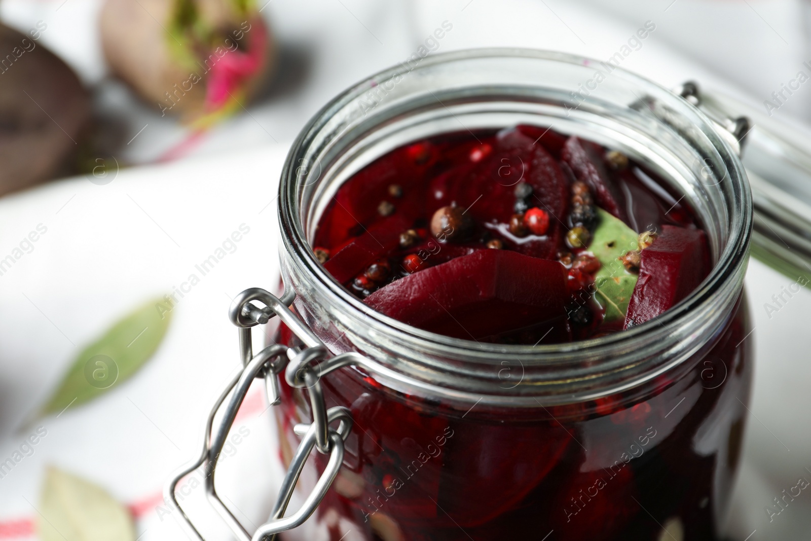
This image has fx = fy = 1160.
<question>Give me a length estimate for the jar rim. No need to be exact.</question>
<answer>86mm</answer>
<question>Find the distance between the pickled beet slice at (478, 295) and the camera. No need to be exact.</question>
<answer>215mm</answer>
<question>From where this photo was taken, how far away is the jar rim? No need to be exact.</question>
<answer>201mm</answer>
<question>I'd like the distance from the camera to the dried bay leaf at (112, 358). No need to be exact.</question>
<answer>325mm</answer>
